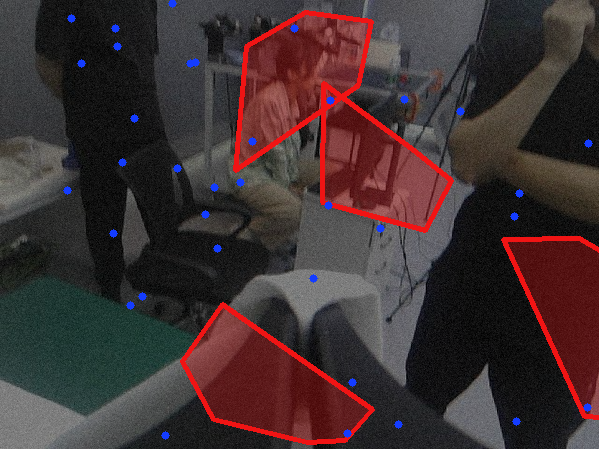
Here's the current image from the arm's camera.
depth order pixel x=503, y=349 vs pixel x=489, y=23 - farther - pixel x=489, y=23
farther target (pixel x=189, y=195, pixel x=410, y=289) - pixel x=410, y=289
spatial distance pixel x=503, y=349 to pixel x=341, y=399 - 1.1 m
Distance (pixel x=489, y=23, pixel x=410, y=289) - 3.2 m
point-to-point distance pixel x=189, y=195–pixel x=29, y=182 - 0.7 m
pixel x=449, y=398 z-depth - 1.2 m
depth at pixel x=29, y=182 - 2.0 m
